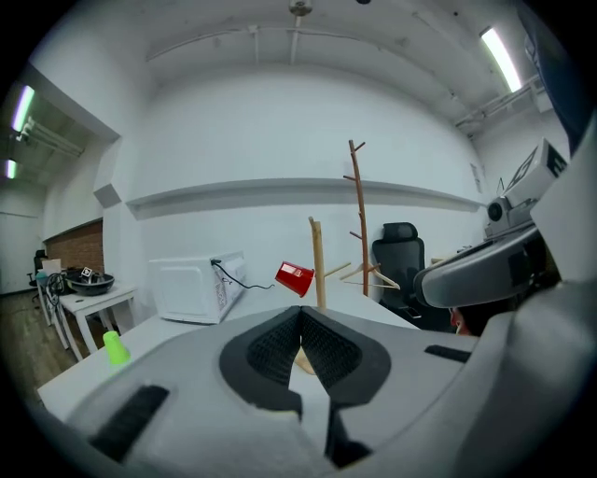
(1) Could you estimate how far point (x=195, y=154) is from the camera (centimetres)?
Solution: 85.8 cm.
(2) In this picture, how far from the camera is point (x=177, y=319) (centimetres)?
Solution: 40.3 cm.
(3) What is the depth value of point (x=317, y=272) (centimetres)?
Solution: 30.9 cm.
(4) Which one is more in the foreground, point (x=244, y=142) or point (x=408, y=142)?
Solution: Point (x=244, y=142).
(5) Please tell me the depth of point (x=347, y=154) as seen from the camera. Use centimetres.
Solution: 99.6 cm.
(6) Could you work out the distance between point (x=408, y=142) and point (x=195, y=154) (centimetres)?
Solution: 200.5 cm.
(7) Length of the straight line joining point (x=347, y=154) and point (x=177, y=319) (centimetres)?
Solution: 143.9 cm.
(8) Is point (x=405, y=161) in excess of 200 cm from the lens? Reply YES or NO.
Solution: NO.
